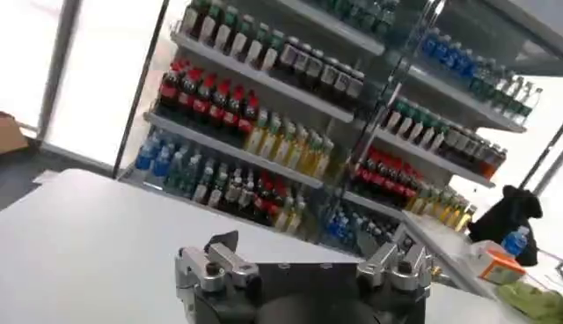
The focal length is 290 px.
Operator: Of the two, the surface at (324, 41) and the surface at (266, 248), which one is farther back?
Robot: The surface at (324, 41).
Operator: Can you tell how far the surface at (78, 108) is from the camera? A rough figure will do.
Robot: 1.8 meters.
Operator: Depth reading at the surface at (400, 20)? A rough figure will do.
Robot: 1.3 meters.
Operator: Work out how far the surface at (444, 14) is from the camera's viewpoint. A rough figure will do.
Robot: 1.5 meters.
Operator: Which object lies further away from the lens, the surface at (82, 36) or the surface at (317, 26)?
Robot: The surface at (82, 36).
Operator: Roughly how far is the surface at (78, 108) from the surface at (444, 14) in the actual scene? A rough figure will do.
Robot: 2.2 meters.
